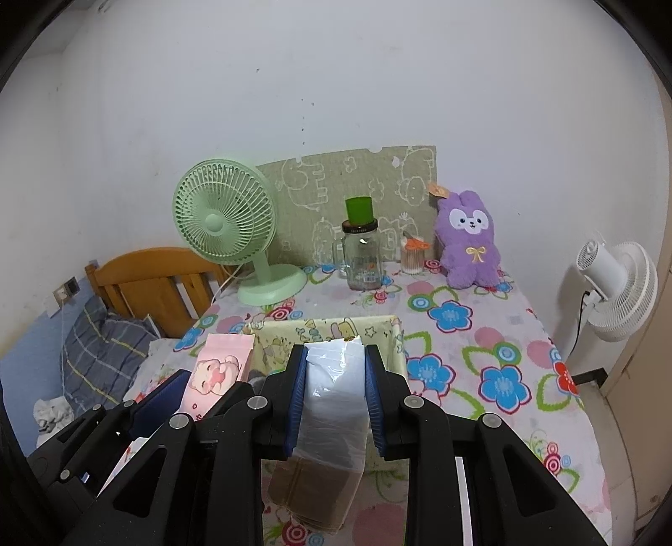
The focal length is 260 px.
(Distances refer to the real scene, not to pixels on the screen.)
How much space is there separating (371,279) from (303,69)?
19.82 inches

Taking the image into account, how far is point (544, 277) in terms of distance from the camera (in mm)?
576

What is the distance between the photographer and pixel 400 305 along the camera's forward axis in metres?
0.47

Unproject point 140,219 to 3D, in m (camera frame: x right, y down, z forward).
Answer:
(-0.666, -0.236, 0.684)

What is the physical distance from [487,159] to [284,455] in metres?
0.65

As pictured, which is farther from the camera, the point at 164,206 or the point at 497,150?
the point at 164,206

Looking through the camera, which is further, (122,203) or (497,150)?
(122,203)

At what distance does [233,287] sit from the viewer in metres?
0.64

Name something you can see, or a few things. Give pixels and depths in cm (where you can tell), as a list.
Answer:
- clear plastic bag (334, 403)
- floral tablecloth (483, 336): 36.0 cm

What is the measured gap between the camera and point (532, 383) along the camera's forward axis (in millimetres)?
259

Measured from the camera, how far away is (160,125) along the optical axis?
51.7 centimetres

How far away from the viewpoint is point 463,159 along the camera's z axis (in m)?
0.48

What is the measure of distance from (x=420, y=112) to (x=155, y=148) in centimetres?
73.5

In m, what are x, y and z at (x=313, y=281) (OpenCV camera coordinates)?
(-0.047, -0.014, 0.603)

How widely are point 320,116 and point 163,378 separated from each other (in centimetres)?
62.3

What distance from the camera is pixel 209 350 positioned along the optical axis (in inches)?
5.78

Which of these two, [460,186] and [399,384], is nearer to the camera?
[399,384]

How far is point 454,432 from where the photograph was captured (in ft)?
0.21
